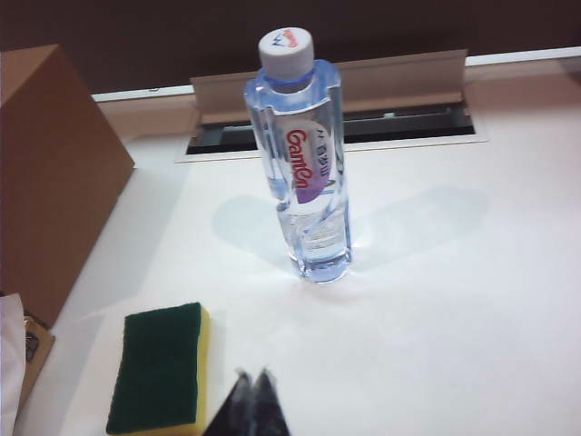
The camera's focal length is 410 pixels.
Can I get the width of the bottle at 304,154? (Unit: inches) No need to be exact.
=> 2
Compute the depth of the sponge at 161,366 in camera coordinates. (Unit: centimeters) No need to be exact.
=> 34
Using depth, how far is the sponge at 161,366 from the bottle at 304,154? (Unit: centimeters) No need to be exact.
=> 21
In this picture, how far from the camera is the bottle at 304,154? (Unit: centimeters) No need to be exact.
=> 27
